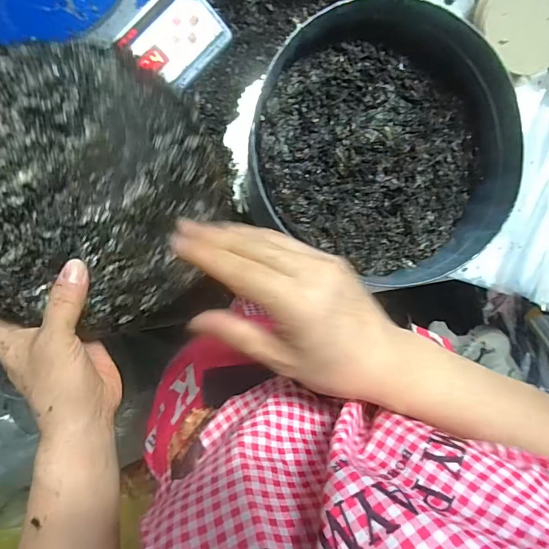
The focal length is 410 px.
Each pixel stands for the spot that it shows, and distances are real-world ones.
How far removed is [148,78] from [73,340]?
20.7 cm

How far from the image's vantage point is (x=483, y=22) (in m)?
0.717

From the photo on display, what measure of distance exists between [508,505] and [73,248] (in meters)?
0.311

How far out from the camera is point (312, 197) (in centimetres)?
35.8

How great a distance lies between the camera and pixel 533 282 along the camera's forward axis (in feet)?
2.483

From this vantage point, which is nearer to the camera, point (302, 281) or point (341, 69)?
point (302, 281)

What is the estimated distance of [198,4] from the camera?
0.637 meters

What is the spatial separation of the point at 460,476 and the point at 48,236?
29.9 centimetres

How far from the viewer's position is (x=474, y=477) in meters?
0.214

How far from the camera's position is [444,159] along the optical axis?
38.1 cm

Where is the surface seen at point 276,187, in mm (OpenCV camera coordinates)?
(2, -74, 350)

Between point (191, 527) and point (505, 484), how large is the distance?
0.163 m

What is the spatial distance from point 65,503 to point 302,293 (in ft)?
0.741

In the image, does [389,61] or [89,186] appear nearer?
[89,186]

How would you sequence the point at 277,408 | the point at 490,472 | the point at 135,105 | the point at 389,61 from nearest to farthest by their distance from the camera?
the point at 490,472 < the point at 277,408 < the point at 135,105 < the point at 389,61

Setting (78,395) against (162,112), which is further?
(162,112)

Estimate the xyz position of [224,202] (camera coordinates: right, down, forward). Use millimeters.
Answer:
(-46, -67, 384)

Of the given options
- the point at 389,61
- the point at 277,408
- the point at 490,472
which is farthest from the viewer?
the point at 389,61

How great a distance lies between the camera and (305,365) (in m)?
0.241

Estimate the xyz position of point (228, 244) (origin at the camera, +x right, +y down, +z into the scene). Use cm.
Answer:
(-2.8, -1.8, 25.1)

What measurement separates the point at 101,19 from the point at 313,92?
0.432 meters

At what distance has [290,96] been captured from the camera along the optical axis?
338 mm

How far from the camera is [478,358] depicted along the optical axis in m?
0.960
